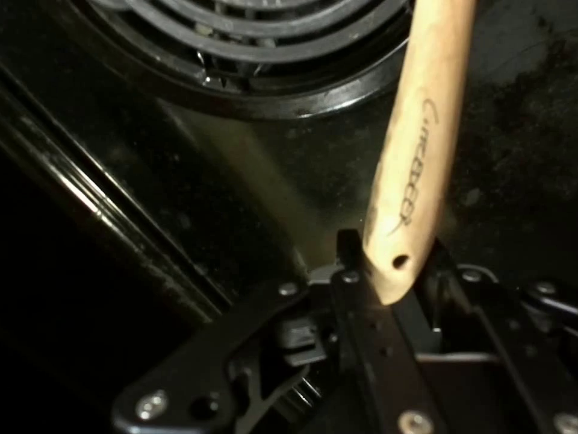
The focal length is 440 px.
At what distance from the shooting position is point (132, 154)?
0.822ft

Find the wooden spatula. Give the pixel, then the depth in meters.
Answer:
[420, 151], 0.131 meters

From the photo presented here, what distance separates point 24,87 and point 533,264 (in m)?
0.314

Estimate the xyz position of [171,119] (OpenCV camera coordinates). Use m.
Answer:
(-0.063, -0.052, 0.240)

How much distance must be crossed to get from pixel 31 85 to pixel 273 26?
0.426ft

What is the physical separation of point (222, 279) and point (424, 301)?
16.7cm

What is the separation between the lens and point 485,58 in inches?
8.57

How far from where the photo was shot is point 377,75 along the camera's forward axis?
0.220 m

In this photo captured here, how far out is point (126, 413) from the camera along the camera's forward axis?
8.0cm

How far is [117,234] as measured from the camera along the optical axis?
259 millimetres

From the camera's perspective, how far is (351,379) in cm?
9.0

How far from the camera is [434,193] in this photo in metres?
0.135

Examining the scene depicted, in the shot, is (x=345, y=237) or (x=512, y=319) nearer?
(x=512, y=319)

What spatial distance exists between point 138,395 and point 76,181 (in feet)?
0.624

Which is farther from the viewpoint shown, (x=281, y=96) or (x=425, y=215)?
(x=281, y=96)

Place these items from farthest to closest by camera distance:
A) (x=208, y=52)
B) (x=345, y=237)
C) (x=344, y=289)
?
(x=208, y=52) → (x=345, y=237) → (x=344, y=289)

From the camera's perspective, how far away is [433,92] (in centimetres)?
12.7

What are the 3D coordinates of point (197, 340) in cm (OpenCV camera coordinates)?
(-2.1, 2.8, 10.1)
